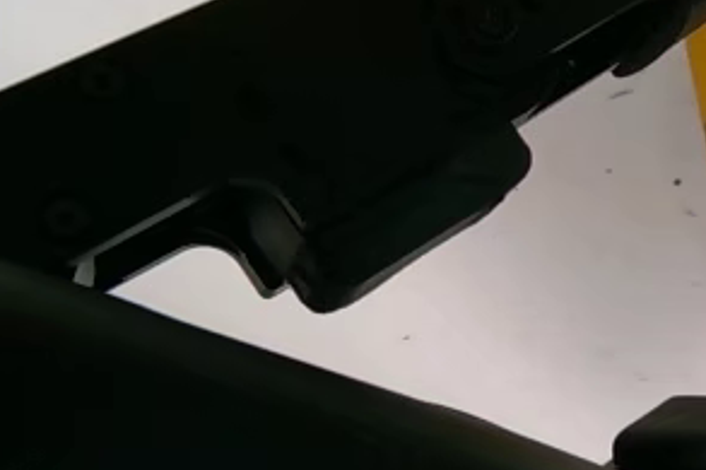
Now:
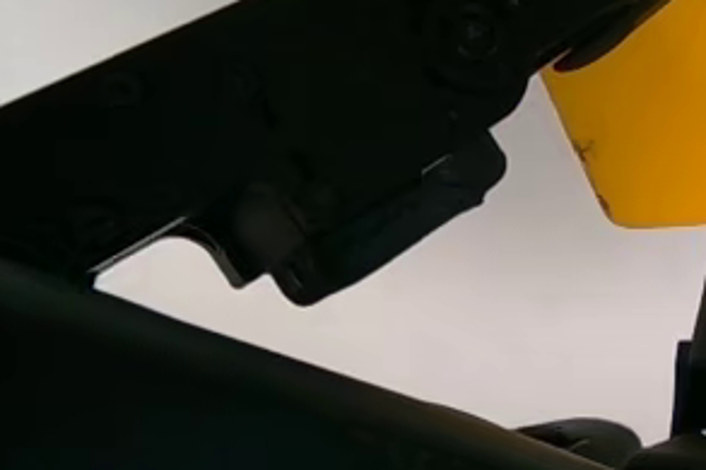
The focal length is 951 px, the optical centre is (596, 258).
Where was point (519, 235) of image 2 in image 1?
[541, 413]
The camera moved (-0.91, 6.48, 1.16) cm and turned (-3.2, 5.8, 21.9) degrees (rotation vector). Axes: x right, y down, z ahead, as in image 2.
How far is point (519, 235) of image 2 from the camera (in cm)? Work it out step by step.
Same point in image 1: (541, 413)
Lens distortion: small
Without the rotation = (541, 413) rotated by (3.2, -5.8, -21.9) degrees = (499, 389)
Disparity in y = 389 - 235 = 154 px
Pixels from centre = 389 - 258 = 131 px
Depth = (focal length × move down - pixels from centre × move ahead) / disparity = (951 × 6.48 - 131 × 1.16) / 154 = (6162.48 - 151.96) / 154 = 6010.52 / 154 = 39.0 cm
